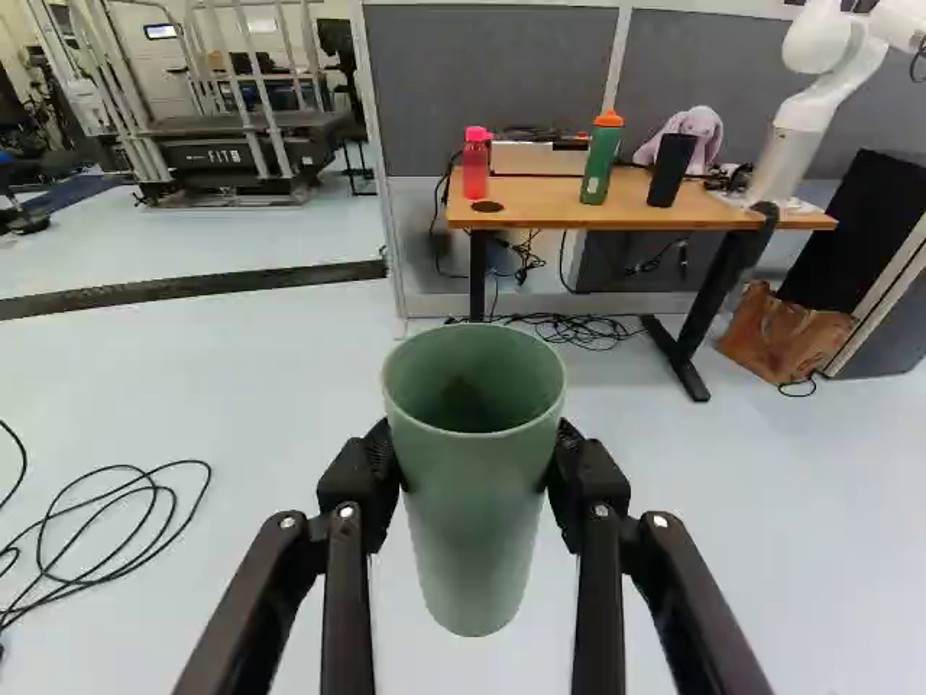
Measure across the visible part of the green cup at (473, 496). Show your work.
Real size ≈ 17.0 cm
Edges: (473, 325), (473, 636)
Size in pixels = 636 - 325 = 311 px
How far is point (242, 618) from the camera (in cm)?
8.8
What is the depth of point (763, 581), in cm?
85.5
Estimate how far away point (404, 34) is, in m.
1.070
